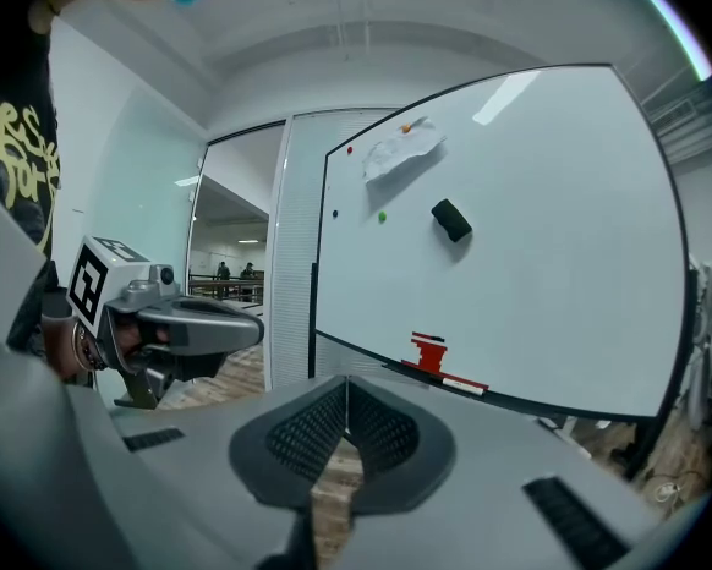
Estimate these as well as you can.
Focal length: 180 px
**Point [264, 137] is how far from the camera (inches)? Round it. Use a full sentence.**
From the viewpoint of this photo, point [264, 137] is 49 in away.

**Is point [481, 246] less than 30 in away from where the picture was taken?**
Yes.

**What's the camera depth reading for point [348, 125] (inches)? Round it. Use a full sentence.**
The range from the camera to point [348, 125] is 41 in.

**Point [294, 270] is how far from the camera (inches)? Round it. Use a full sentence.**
Seen from the camera, point [294, 270] lies at a depth of 42 in.

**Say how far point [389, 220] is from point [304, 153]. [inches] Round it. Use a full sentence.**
As the crow flies, point [389, 220] to point [304, 153] is 39 in.

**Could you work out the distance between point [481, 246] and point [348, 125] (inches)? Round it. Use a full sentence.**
The distance of point [481, 246] from point [348, 125] is about 50 in.

